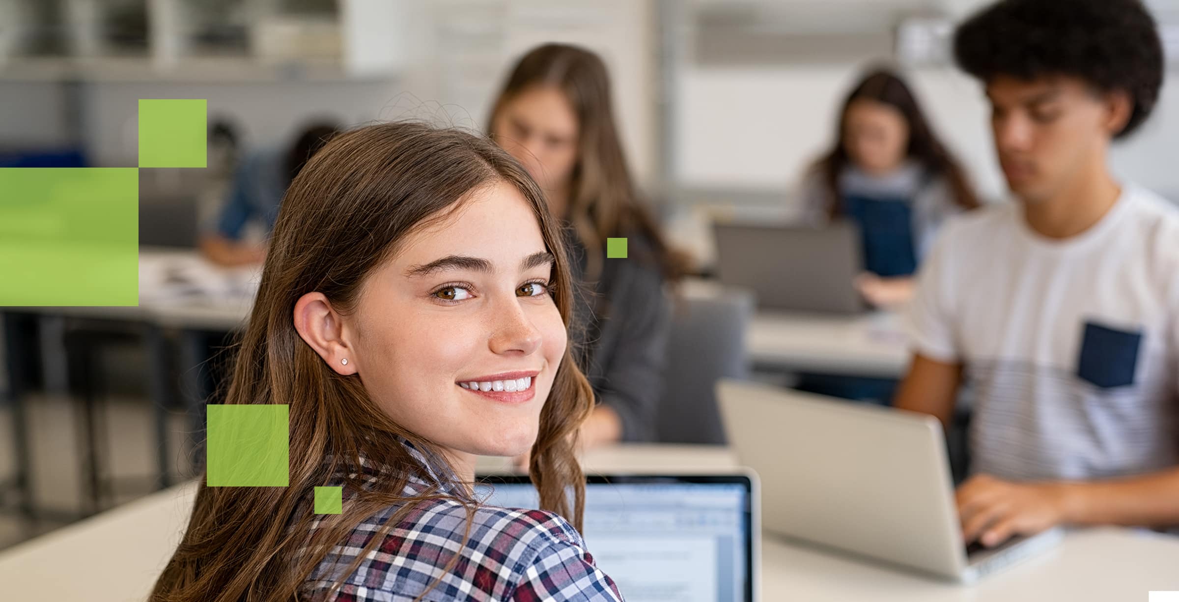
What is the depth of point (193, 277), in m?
3.182
